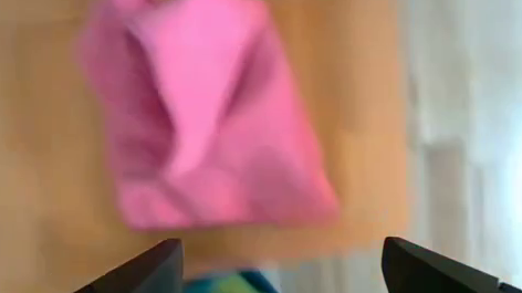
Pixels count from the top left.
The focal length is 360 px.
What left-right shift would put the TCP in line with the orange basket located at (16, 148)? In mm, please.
Just about 179 millimetres left.
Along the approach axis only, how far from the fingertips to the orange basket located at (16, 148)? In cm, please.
15.2 centimetres.
